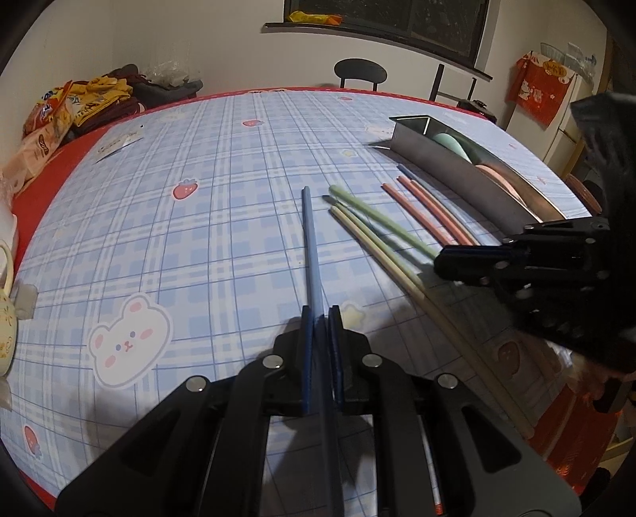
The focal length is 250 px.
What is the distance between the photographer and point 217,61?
2.625 feet

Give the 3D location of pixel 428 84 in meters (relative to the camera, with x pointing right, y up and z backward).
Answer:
(0.698, 1.077, -1.147)

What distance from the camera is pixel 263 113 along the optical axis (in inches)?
12.70

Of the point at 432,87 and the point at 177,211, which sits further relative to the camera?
the point at 432,87

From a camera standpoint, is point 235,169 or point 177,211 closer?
point 177,211

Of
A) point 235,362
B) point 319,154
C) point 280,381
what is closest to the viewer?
point 280,381

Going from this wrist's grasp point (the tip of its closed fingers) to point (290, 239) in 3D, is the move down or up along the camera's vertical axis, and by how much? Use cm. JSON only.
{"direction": "up", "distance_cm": 4.6}

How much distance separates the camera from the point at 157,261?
0.472 ft

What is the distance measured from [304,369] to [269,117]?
0.34 meters

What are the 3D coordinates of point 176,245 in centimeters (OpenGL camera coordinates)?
(-10.1, 0.7, -15.4)

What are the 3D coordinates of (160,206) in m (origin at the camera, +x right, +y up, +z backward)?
(-0.136, 0.042, -0.178)

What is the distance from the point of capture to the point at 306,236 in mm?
169

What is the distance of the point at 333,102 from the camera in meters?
0.39

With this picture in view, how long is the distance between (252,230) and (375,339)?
10.9 centimetres

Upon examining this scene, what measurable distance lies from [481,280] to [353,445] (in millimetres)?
110

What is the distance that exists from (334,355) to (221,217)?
0.14 metres

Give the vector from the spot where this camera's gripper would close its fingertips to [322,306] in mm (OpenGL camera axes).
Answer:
(3, 6, -5)

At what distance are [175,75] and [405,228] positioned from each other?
100.3cm

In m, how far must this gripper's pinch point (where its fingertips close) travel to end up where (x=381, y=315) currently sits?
0.04

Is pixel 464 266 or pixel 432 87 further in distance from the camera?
pixel 432 87

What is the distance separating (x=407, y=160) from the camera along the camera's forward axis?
261mm

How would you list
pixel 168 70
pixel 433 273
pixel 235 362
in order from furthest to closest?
pixel 168 70 > pixel 433 273 > pixel 235 362

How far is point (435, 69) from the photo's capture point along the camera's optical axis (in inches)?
42.00

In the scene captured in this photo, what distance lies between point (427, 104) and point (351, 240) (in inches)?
22.04

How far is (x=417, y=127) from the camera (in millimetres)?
280

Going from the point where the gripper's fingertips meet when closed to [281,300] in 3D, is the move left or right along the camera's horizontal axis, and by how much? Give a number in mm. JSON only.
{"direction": "left", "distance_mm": 20}

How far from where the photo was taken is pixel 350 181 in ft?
0.71
